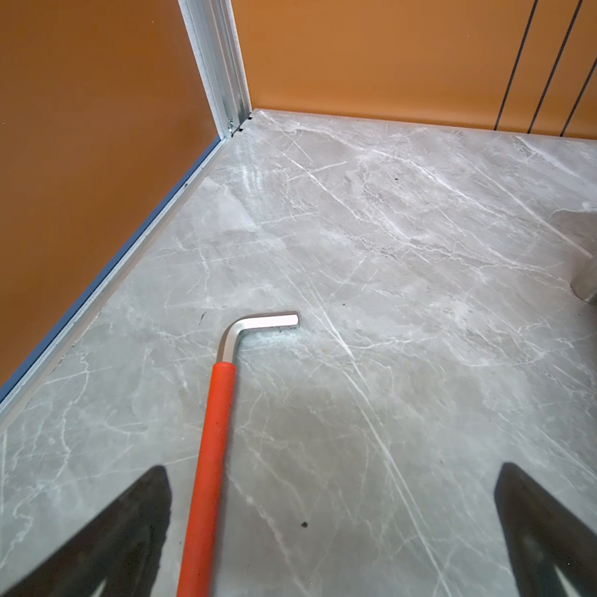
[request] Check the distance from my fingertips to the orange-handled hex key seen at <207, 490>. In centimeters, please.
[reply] 9.6 centimeters.
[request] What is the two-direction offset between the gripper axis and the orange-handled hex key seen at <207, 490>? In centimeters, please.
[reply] 6.1 centimeters left, 6.3 centimeters down.
